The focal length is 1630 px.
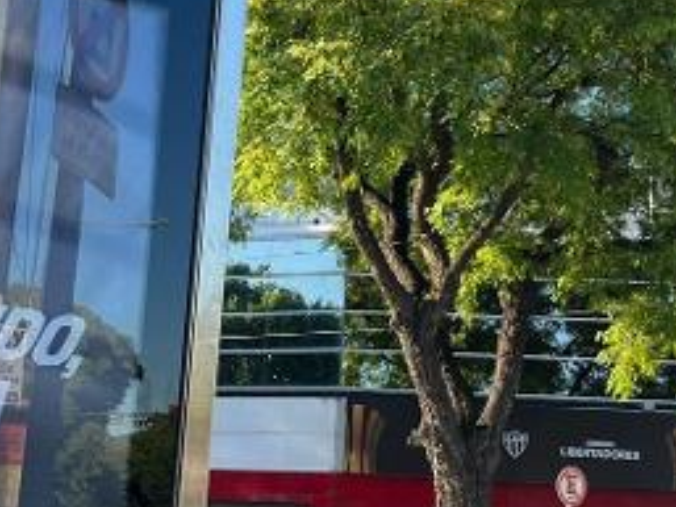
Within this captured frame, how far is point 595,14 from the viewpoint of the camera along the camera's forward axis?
18.9m

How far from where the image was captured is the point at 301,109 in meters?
18.6

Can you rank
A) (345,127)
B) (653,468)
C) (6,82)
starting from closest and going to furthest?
(6,82)
(345,127)
(653,468)

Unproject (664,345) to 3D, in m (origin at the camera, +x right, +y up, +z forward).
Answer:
(4.53, -1.28, 23.19)

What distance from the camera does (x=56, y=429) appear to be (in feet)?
10.8

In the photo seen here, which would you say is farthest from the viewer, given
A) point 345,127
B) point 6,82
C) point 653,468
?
point 653,468

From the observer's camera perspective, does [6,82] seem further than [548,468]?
No

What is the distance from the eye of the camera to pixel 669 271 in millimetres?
21355

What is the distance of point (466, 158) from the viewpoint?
19.5 m

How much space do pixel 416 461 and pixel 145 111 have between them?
30.3m

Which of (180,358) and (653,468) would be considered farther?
(653,468)

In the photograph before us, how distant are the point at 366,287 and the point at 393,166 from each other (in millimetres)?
15086

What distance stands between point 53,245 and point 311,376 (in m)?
31.5

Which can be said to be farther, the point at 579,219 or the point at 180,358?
the point at 579,219

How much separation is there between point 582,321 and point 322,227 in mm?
5666

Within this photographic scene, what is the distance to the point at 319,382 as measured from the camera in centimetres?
3460

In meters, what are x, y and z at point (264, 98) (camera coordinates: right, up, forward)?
(-0.84, 1.76, 18.47)

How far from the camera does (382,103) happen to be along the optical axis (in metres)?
18.2

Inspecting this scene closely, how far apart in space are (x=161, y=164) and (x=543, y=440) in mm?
29897

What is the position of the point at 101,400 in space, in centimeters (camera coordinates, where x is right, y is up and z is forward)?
(-49, -30, 336)

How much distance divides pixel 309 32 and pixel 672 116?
170 inches

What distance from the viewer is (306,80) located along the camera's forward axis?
58.7ft

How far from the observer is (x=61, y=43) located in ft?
11.0
